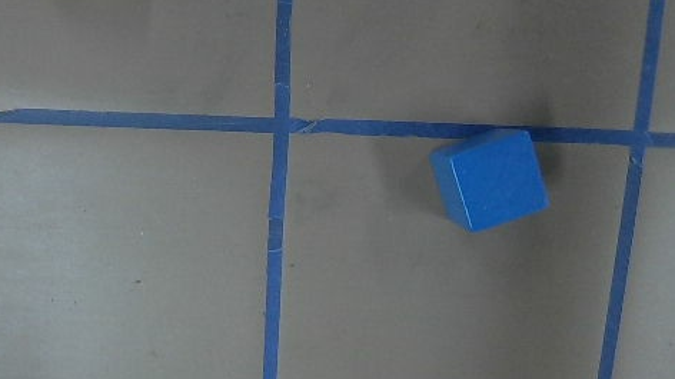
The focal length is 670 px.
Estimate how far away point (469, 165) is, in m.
0.393
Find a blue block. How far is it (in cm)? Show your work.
Position in the image: (489, 179)
Opposite edges: (440, 196), (539, 163)
Size in pixels = √((539 − 440)² + (196 − 163)²) = 104 px
Physical size ≈ 6.3 cm
Distance from the camera = focal length × physical size ÷ size in pixels = 670 × 6.3 ÷ 104 = 40.6 cm
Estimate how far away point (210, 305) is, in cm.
45.9
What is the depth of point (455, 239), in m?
0.450
